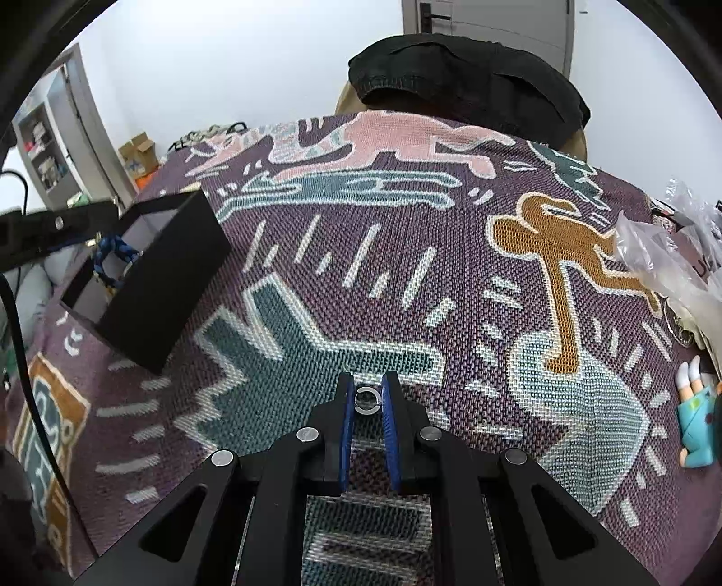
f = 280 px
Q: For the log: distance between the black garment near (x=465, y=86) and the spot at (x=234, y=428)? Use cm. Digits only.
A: 59.3
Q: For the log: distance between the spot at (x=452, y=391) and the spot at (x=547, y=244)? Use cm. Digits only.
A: 14.3
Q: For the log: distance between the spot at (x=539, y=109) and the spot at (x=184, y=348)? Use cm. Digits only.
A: 58.3
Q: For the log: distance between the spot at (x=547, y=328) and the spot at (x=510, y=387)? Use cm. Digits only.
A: 4.7
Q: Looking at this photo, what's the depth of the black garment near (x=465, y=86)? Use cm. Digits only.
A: 36.6
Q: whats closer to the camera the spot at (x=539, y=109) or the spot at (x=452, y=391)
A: spot at (x=452, y=391)
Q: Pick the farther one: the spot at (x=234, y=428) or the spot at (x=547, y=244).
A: spot at (x=547, y=244)
